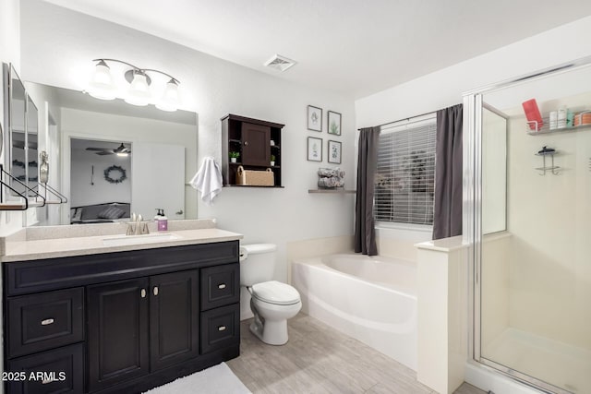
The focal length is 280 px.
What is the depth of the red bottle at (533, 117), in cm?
213.1
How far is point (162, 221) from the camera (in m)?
2.270
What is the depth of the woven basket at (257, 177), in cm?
266.0
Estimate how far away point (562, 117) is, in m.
2.023
